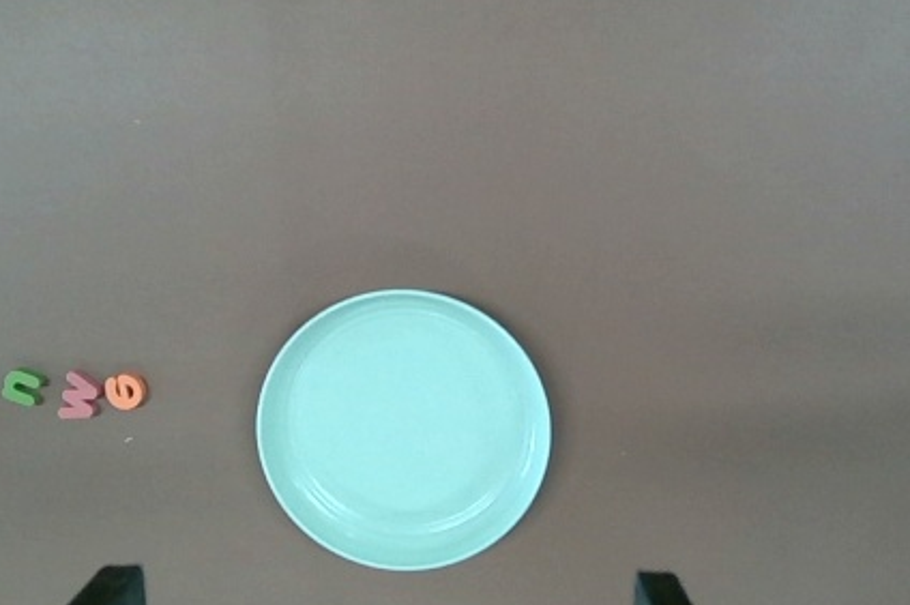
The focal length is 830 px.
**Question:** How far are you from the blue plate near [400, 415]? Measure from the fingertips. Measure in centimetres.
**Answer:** Estimated at 41.6 cm.

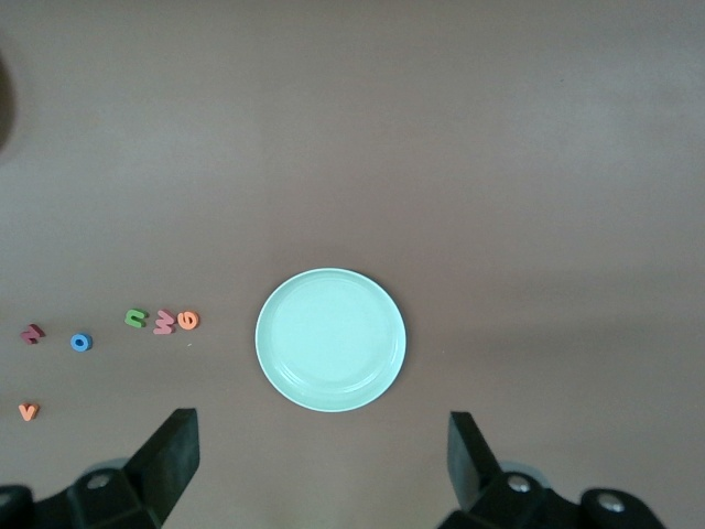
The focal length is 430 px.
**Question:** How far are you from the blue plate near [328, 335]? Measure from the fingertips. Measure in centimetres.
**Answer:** Estimated at 41.9 cm.

